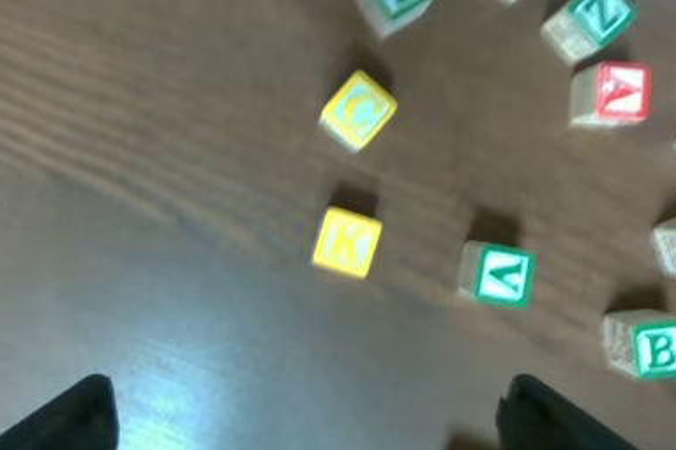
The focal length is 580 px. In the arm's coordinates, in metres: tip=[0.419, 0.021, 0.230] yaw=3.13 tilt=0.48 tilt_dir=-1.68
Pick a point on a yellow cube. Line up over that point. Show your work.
Yellow cube: at (348, 230)
Spot straight below the gripper: (281, 271)
Gap right in the picture ≈ 0.035 m
Gap up in the picture ≈ 0.024 m
Picture right, in the arm's axes = (cos(yaw), sin(yaw)) = (cos(3.13), sin(3.13)) = (-1.000, 0.012)
Picture up, in the arm's axes = (-sin(yaw), cos(yaw)) = (-0.012, -1.000)
Move = gap right × picture right + gap up × picture up = 0.035 × (-1.000, 0.012) + 0.024 × (-0.012, -1.000) = (-0.035, -0.024) m
Target = tip + move = (0.419, 0.021) + (-0.035, -0.024) = (0.384, -0.003) m
Length of the move = √((-0.035)² + (-0.024)²) = 0.042 m
Lined up before the move (within 0.02 m)? 0.042 ≥ 0.02, so no
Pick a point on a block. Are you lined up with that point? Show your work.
Block: at (595, 16)
Spot straight below the gripper: (281, 271)
Gap right in the picture ≈ 0.169 m
Gap up in the picture ≈ 0.143 m
Picture right, in the arm's axes = (cos(yaw), sin(yaw)) = (cos(3.13), sin(3.13)) = (-1.000, 0.012)
Picture up, in the arm's axes = (-sin(yaw), cos(yaw)) = (-0.012, -1.000)
Move = gap right × picture right + gap up × picture up = 0.169 × (-1.000, 0.012) + 0.143 × (-0.012, -1.000) = (-0.171, -0.141) m
Target = tip + move = (0.419, 0.021) + (-0.171, -0.141) = (0.248, -0.120) m
Length of the move = √((-0.171)² + (-0.141)²) = 0.222 m
Lined up (within 0.02 m)? 0.222 ≥ 0.02, so no
